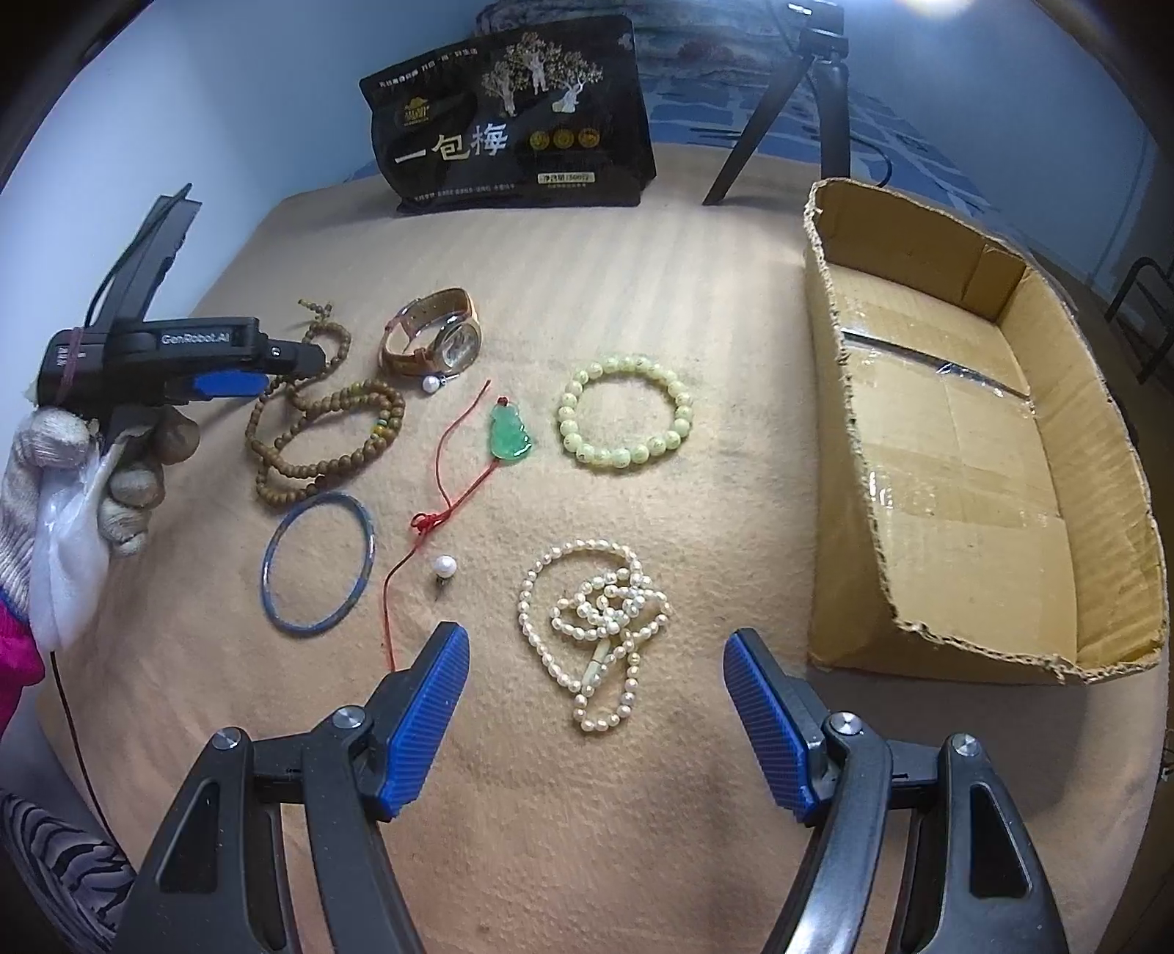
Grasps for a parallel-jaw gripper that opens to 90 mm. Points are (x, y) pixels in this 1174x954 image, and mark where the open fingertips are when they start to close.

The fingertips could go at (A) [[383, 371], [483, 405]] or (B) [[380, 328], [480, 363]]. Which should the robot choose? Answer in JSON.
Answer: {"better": "B", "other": "slips"}

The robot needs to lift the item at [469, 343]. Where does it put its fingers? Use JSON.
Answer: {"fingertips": [[365, 374], [493, 305]]}

